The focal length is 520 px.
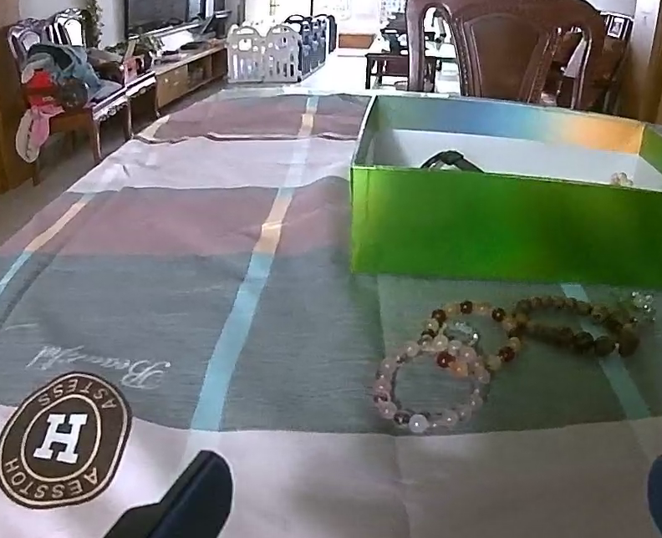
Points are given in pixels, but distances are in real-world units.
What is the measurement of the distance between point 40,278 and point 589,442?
1.217 ft

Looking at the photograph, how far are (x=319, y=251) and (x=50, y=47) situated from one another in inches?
122.48

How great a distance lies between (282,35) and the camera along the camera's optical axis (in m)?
4.59

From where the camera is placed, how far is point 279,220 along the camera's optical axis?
397 mm

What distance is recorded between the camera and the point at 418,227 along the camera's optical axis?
30.4 centimetres

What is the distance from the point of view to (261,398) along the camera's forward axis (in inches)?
9.37

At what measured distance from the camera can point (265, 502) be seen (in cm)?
18.8

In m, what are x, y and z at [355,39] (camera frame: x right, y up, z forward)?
(0.186, 2.654, 5.552)

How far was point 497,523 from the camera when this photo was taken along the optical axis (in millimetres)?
172

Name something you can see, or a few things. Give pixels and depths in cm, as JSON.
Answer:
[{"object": "dark wooden chair", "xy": [505, 46], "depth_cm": 101.1}, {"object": "green open box", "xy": [547, 230], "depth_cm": 29.2}, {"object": "brown round logo", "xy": [62, 439], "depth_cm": 21.5}]

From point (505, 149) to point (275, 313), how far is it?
0.952 ft

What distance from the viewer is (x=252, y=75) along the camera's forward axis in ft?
15.65

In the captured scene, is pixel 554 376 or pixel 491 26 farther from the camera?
pixel 491 26

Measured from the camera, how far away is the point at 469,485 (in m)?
0.19

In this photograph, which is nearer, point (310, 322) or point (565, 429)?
point (565, 429)

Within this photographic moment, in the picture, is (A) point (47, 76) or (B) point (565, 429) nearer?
(B) point (565, 429)

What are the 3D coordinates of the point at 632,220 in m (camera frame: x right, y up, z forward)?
(0.185, 0.034, 0.279)

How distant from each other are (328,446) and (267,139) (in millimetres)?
431
